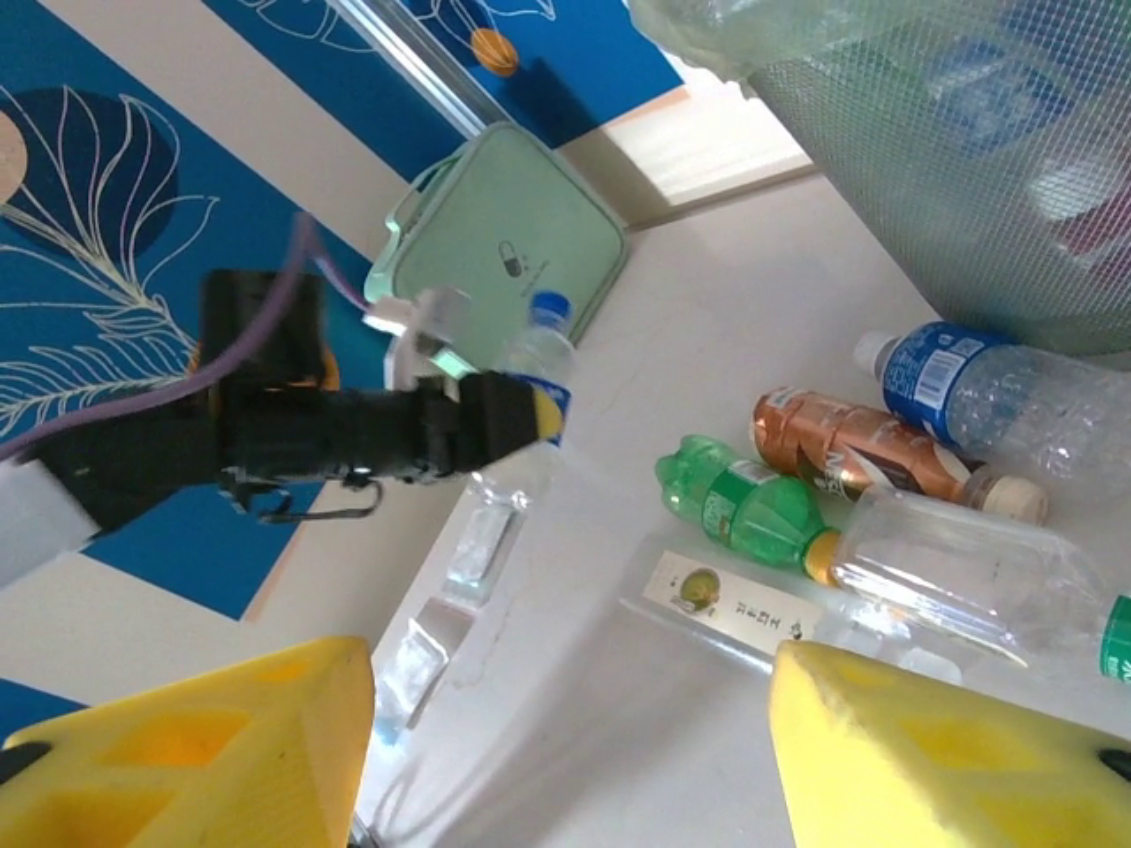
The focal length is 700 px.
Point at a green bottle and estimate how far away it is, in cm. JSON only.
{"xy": [760, 513], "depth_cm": 40.8}
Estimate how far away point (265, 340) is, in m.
0.371
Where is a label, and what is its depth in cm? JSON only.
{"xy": [928, 361], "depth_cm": 37.9}
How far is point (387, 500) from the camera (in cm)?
82.9
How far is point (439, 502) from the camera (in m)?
0.867
